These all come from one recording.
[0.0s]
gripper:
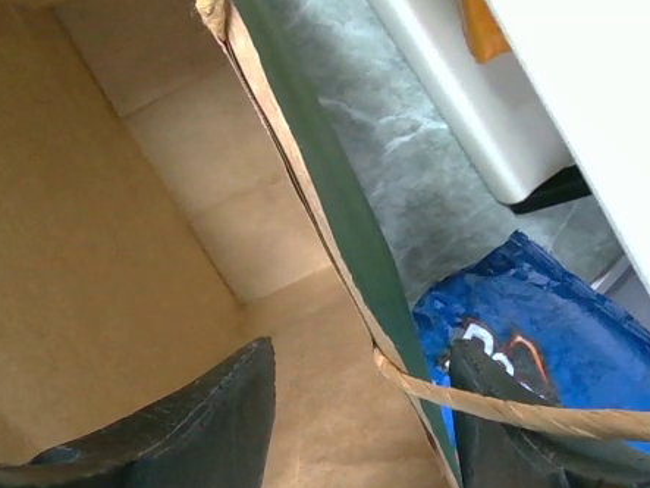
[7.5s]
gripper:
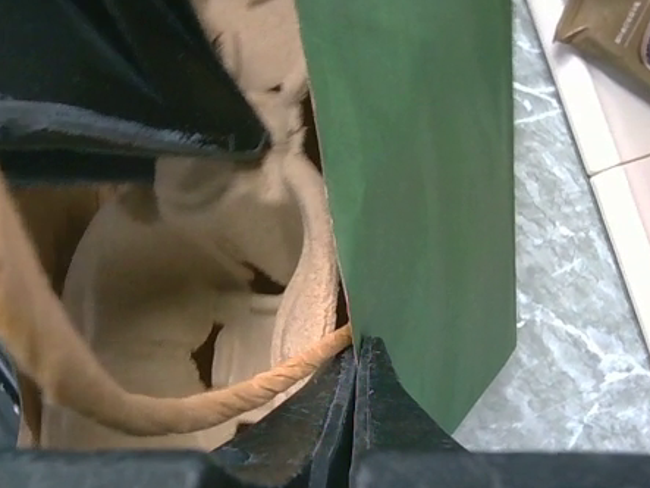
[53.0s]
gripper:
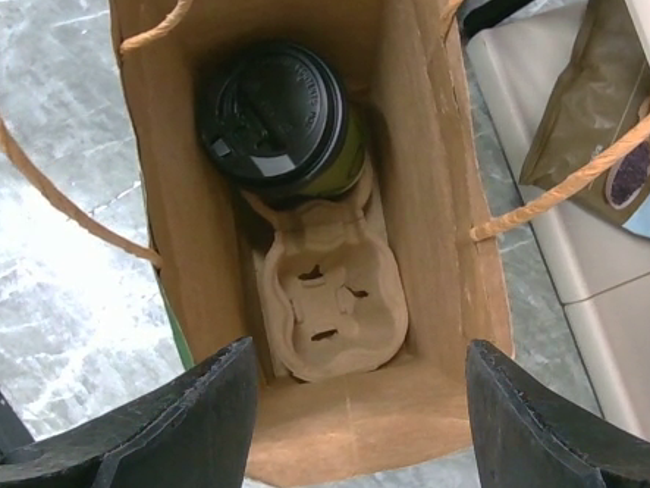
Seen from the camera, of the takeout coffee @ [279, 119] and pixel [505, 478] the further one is the takeout coffee @ [279, 119].
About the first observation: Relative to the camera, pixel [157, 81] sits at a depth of 35.5 centimetres.
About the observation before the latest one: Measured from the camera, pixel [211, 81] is 14.8 centimetres away.
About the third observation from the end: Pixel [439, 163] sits 37.8 centimetres from the camera.
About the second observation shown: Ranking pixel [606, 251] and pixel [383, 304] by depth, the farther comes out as pixel [606, 251].
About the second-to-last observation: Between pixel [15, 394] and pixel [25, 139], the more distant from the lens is pixel [15, 394].
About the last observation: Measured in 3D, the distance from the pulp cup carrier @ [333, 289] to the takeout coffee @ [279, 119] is 15.6 centimetres.
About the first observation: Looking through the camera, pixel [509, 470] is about 7.7 centimetres away.
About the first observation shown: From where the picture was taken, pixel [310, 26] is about 35.0 centimetres away.
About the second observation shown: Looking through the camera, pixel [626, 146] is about 43.3 centimetres away.
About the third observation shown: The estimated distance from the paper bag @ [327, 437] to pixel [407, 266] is 19.9 centimetres.
